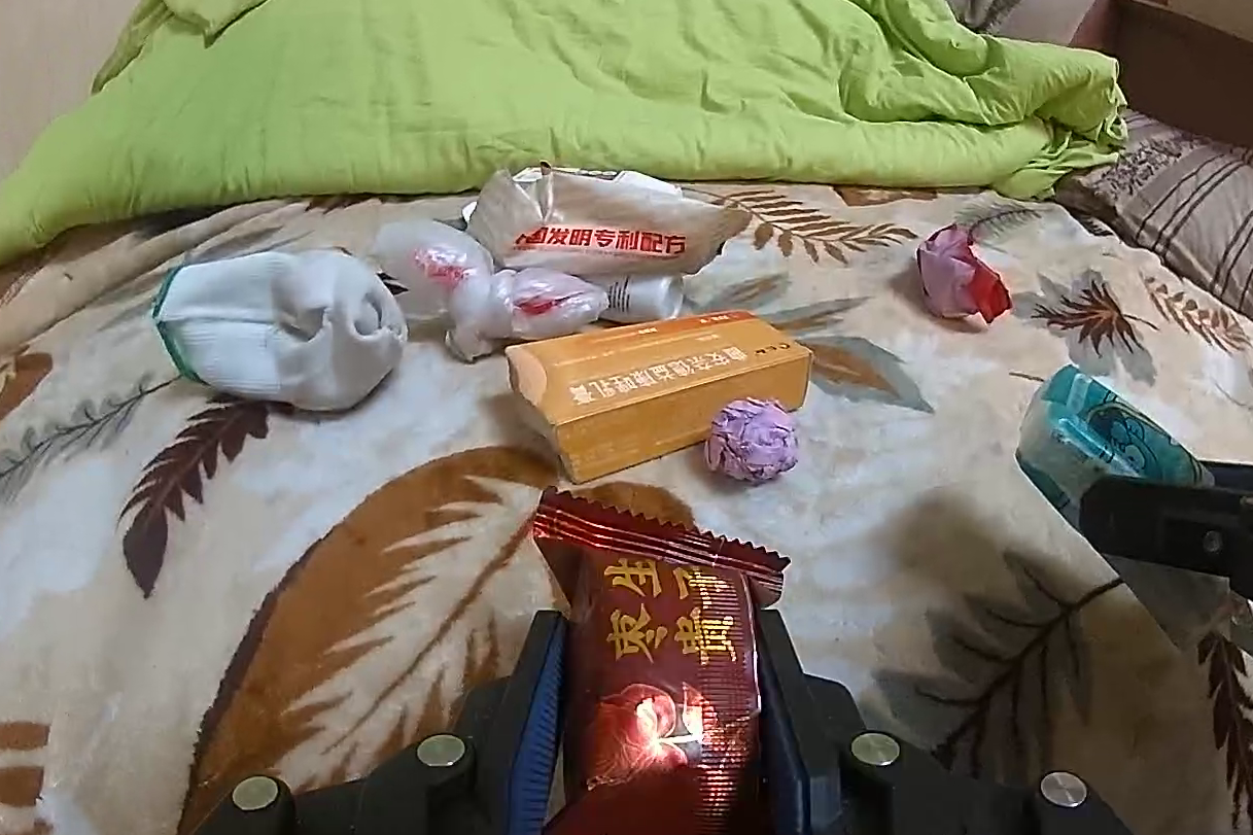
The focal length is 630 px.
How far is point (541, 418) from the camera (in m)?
0.198
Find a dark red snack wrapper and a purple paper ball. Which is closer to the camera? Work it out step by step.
Dark red snack wrapper: pixel (663, 697), depth: about 9.0 cm
Purple paper ball: pixel (753, 442), depth: about 19.4 cm
Depths: 9.0 < 19.4
Closer to the camera: dark red snack wrapper
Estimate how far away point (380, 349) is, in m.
0.208
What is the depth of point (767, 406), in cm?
20.4
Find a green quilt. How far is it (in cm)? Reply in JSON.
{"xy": [560, 48], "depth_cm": 47.6}
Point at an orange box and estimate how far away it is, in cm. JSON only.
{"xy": [663, 398], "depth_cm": 20.8}
